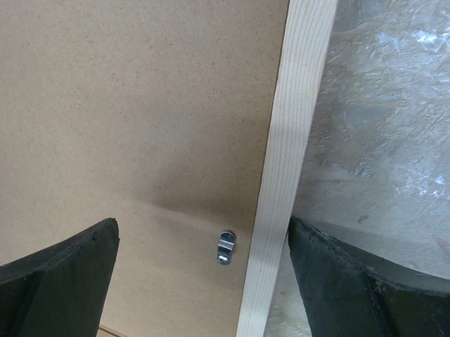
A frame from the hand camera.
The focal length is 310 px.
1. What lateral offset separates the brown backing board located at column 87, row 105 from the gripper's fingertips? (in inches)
Estimate: 2.5 in left.
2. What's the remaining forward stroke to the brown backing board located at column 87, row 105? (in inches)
I'd say 2.3 in.
